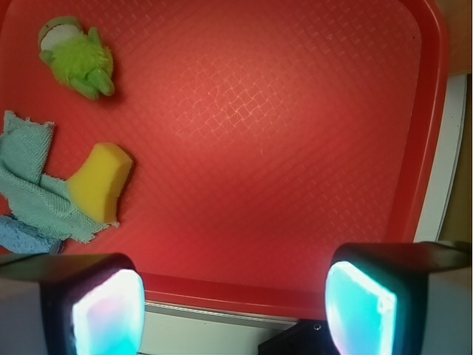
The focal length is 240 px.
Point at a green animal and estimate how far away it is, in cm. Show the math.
Pixel: (79, 62)
Edge pixels: (55, 77), (101, 42)
Size in the image = √((101 - 55)² + (77 - 42)²) = 58 px
Physical size ≈ 4.2 cm
Depth = focal length · physical size / size in the image = 240 · 4.2 / 58 = 17.4 cm
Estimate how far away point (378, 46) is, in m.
0.18
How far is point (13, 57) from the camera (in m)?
0.20
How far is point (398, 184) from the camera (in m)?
0.20
